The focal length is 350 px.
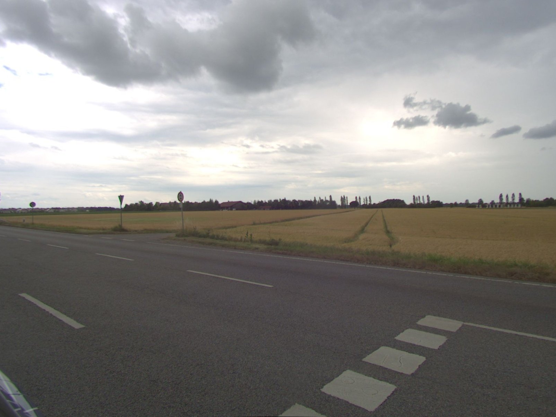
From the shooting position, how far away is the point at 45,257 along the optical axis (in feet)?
39.2

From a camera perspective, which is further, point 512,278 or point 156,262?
point 156,262

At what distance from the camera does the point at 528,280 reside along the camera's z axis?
24.6 feet

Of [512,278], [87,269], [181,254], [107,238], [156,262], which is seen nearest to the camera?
[512,278]

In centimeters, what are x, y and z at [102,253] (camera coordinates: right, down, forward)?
(-659, 166, 1304)

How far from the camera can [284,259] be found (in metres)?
11.0

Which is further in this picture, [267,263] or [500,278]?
[267,263]

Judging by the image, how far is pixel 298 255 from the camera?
12578 mm

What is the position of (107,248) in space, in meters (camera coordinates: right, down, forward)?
(-7.52, 1.71, 15.30)

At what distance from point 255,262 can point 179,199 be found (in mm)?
12081

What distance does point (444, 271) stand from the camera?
872cm

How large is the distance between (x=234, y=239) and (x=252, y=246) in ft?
16.9

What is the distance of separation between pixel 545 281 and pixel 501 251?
671 centimetres

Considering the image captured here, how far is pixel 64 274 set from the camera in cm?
841

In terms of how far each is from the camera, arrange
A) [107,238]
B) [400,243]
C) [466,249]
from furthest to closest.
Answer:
[107,238], [400,243], [466,249]

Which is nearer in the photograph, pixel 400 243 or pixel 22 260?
pixel 22 260

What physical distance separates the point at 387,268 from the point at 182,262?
5.91 metres

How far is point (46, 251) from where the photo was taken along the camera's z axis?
1392cm

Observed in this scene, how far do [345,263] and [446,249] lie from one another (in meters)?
6.38

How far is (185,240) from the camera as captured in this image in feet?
62.6

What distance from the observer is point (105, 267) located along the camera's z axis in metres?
9.58

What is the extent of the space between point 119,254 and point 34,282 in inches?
217

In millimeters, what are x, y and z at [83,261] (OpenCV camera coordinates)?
(-5983, 1595, 10677)
